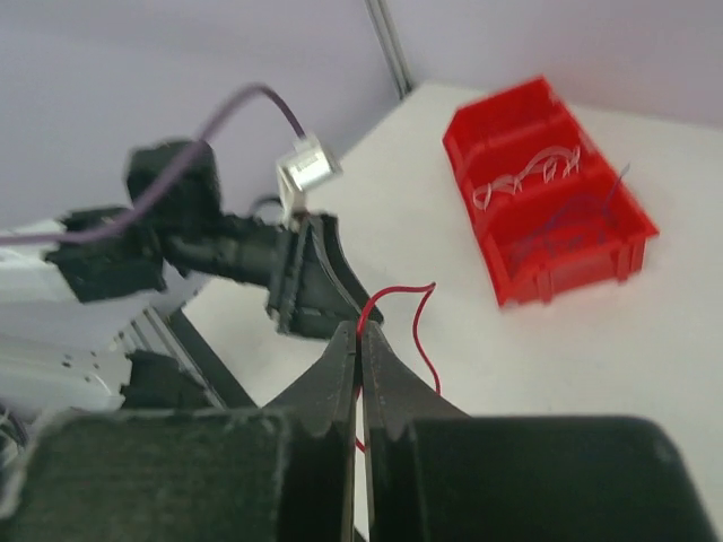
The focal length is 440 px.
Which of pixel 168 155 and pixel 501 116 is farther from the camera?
pixel 501 116

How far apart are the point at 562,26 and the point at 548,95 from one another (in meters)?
0.103

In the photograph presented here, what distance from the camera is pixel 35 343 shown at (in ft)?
1.496

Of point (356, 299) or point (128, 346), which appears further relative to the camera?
point (128, 346)

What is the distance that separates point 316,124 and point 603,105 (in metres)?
0.535

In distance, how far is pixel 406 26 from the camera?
34.82 inches

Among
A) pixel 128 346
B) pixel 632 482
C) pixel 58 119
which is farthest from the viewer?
pixel 128 346

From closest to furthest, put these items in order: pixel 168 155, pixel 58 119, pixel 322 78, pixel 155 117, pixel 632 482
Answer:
pixel 632 482 → pixel 168 155 → pixel 58 119 → pixel 155 117 → pixel 322 78

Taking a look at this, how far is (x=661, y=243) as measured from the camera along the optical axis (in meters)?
0.536

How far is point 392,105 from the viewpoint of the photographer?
3.390ft

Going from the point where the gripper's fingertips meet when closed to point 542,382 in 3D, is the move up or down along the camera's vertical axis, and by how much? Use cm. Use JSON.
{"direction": "down", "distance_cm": 10.1}

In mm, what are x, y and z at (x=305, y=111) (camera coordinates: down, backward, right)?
(-335, -885, -116)

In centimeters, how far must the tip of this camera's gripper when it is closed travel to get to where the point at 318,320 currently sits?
19.8

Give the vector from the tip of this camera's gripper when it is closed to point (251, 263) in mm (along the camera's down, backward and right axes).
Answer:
(-28, -205, -89)

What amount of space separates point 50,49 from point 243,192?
36.9 centimetres

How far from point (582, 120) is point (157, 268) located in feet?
2.240

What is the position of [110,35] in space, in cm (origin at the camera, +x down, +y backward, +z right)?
(-34.3, -61.7, -36.0)

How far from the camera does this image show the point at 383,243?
69.8cm

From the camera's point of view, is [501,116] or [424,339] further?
[501,116]

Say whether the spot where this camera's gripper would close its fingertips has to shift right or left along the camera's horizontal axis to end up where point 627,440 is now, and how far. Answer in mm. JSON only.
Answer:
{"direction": "right", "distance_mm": 20}

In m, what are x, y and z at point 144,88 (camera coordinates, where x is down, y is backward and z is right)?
(-0.292, -0.675, -0.341)

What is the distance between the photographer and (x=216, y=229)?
1.172 ft

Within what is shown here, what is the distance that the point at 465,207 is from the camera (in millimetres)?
682

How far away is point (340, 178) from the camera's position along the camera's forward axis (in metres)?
0.835

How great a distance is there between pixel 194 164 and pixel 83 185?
487 mm

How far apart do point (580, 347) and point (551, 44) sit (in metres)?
0.490

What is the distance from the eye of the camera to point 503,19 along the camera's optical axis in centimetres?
71.6
